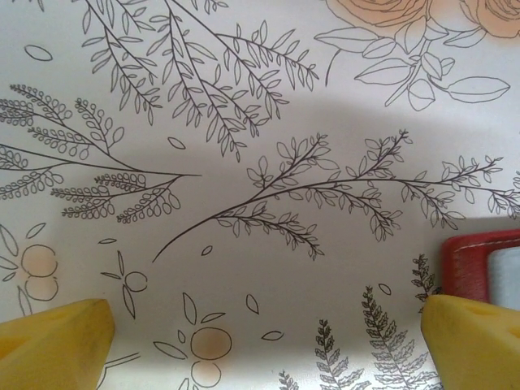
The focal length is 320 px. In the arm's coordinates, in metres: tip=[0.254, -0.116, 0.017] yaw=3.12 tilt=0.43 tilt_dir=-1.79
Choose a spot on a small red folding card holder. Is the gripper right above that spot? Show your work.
Small red folding card holder: pixel (465, 252)
Where the gripper would land: (267, 304)
Gap right in the picture ≈ 0.062 m
Gap up in the picture ≈ 0.015 m
Picture right, in the arm's axes = (cos(yaw), sin(yaw)) = (cos(3.12), sin(3.12)) = (-1.000, 0.022)
Picture up, in the arm's axes = (-sin(yaw), cos(yaw)) = (-0.022, -1.000)
Move = gap right × picture right + gap up × picture up = 0.062 × (-1.000, 0.022) + 0.015 × (-0.022, -1.000) = (-0.062, -0.014) m
Goal = tip + move = (0.254, -0.116) + (-0.062, -0.014) = (0.192, -0.130) m
Length of the move = √((-0.062)² + (-0.014)²) = 0.064 m
Lined up (within 0.02 m)? 0.064 ≥ 0.02, so no
